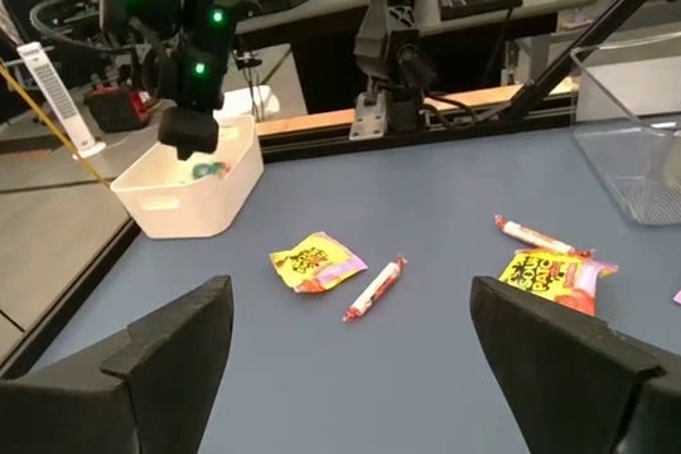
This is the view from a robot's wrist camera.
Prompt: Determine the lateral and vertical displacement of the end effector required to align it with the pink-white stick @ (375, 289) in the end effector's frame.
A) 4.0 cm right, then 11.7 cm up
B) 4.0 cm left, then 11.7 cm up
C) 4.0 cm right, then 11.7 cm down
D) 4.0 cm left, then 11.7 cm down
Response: C)

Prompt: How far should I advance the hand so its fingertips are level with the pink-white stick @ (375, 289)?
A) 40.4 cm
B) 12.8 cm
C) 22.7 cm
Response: C)

